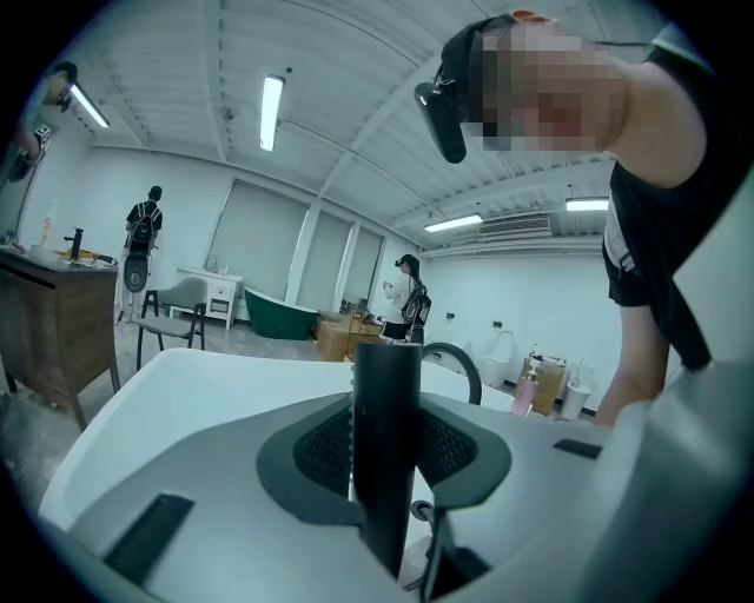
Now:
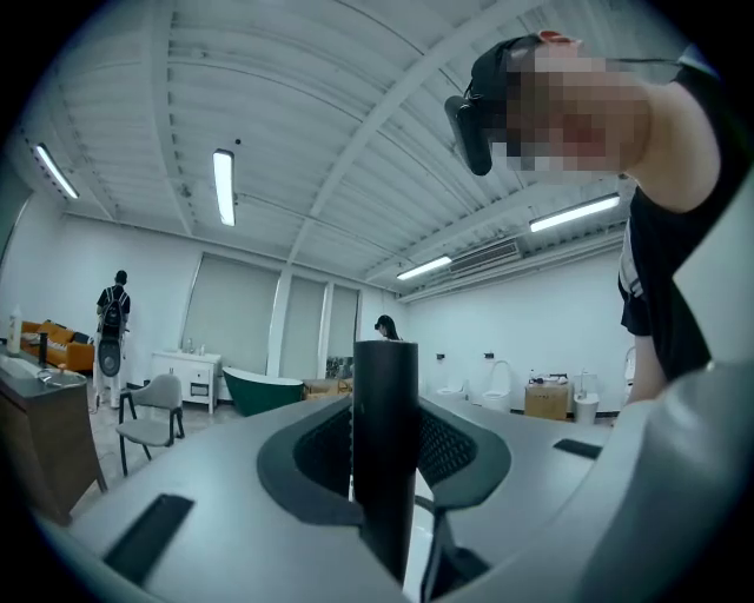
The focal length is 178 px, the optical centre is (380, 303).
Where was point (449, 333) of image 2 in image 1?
[464, 295]
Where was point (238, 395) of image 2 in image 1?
[256, 316]
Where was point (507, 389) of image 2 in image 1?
[506, 358]
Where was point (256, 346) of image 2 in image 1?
[277, 274]
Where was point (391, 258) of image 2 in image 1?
[423, 207]
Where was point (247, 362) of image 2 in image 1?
[268, 286]
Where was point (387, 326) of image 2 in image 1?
[410, 265]
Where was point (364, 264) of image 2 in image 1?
[394, 210]
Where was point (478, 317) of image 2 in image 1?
[496, 285]
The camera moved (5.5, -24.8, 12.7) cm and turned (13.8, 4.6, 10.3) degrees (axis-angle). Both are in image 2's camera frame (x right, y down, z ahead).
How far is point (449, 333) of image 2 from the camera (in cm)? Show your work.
Match in image 1: (464, 295)
Lens distortion: small
Corrected for the turn = (464, 295) rotated by (-13.8, -4.6, -10.3) degrees = (449, 324)
Parallax in y = 324 - 333 = -9 px, too small to triangulate
Estimated depth ~ 393.8 cm
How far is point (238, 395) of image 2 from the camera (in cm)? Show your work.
Match in image 1: (256, 316)
Lens distortion: too large to triangulate
Estimated depth ~ 199.4 cm
